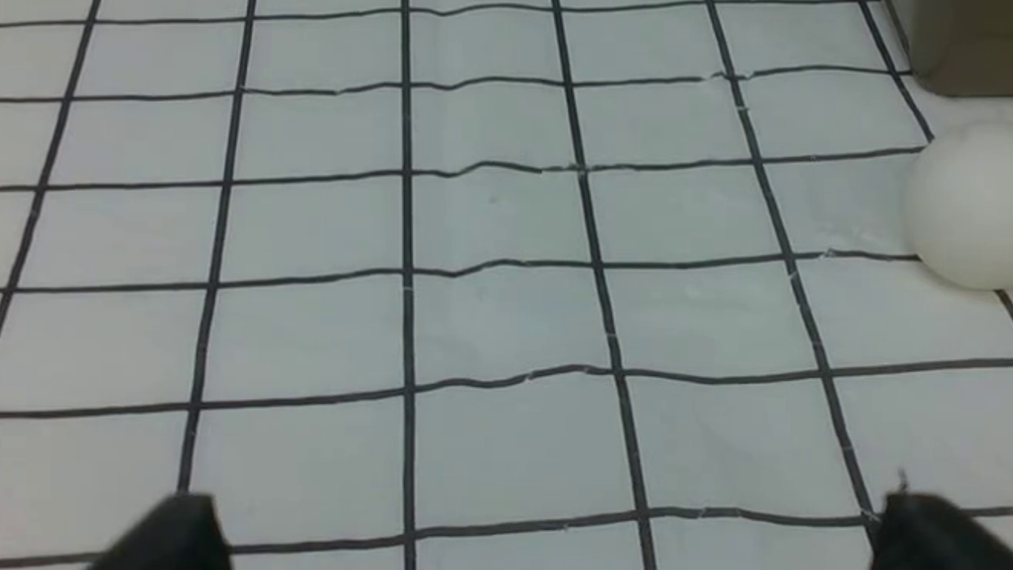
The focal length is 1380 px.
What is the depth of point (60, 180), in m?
0.371
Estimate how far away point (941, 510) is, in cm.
11.0
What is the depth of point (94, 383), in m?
0.317
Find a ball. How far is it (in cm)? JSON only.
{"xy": [990, 183], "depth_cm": 32.3}
